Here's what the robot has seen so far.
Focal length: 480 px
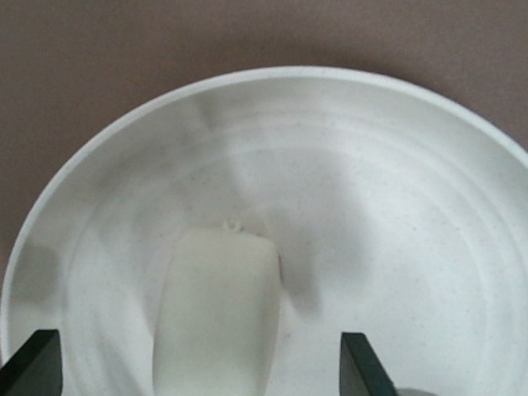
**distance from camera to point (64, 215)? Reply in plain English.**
The camera is 15.7 cm from point (64, 215).

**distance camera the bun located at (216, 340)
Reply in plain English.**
14.9 cm or so.

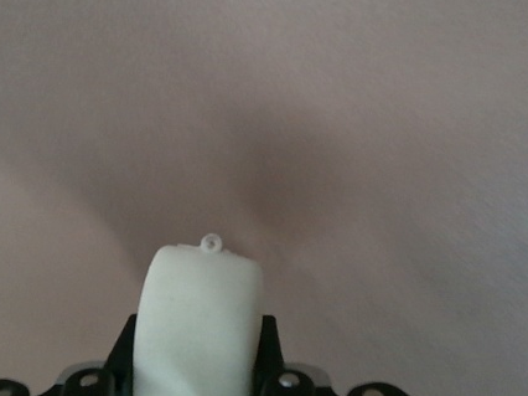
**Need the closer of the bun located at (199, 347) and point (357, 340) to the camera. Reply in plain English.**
The nearer one is the bun located at (199, 347).

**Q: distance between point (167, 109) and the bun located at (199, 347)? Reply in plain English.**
It's about 9.0 cm.

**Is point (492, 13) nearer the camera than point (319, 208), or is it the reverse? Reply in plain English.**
Going with point (492, 13).

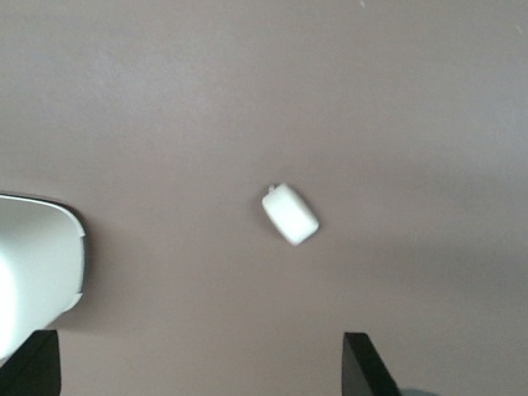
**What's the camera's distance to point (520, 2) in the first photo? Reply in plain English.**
15.3 cm from the camera.

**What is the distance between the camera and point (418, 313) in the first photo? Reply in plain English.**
Around 18.1 cm.

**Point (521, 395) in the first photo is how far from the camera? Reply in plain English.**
Roughly 18.1 cm.

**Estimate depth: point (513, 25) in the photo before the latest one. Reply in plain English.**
Close to 15.2 cm.

